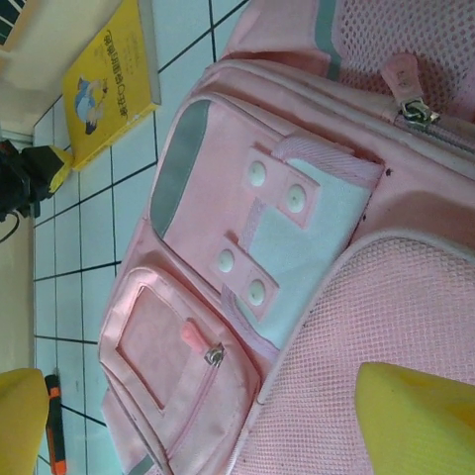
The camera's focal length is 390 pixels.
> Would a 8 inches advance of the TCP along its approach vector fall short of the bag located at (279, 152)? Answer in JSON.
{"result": false}
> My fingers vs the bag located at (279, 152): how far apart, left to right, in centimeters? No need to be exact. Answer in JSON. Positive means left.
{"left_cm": -5}
